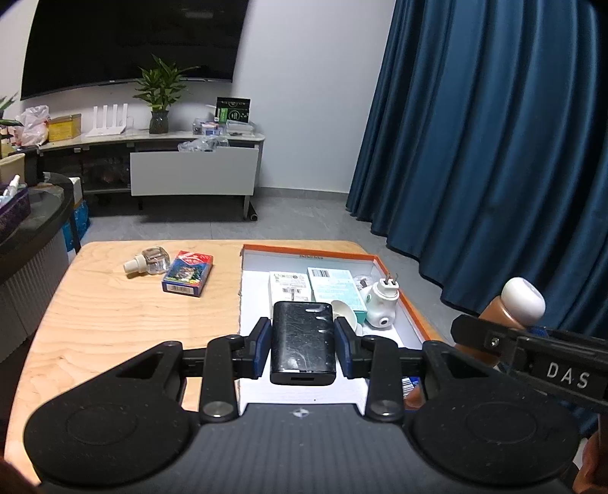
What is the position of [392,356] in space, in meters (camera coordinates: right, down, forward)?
(0.030, 0.032, 0.089)

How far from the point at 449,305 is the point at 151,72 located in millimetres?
1790

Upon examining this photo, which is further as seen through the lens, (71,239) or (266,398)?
(71,239)

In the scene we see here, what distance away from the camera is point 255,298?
397 mm

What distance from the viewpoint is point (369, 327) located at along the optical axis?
383 millimetres

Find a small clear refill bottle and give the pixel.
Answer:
[150,261]

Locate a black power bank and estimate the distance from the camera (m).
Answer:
(303, 342), 0.136 m

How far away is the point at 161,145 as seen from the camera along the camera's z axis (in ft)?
3.698

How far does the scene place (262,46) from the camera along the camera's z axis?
4.168ft

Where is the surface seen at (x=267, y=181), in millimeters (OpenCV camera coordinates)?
(-237, -508, 1781)

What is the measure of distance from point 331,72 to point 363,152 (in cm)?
55.7

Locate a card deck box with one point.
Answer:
(187, 277)

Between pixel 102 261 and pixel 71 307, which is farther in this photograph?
pixel 102 261

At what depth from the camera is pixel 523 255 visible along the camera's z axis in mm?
846

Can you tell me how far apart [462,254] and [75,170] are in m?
1.856

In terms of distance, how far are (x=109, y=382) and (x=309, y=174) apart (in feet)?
6.136

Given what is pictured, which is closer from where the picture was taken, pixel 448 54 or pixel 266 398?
pixel 266 398

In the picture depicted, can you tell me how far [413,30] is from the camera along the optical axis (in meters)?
1.149

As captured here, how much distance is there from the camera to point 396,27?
1.209 metres

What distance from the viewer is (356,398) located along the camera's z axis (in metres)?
0.275

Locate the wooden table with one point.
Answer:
(114,323)

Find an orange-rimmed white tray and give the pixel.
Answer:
(327, 391)
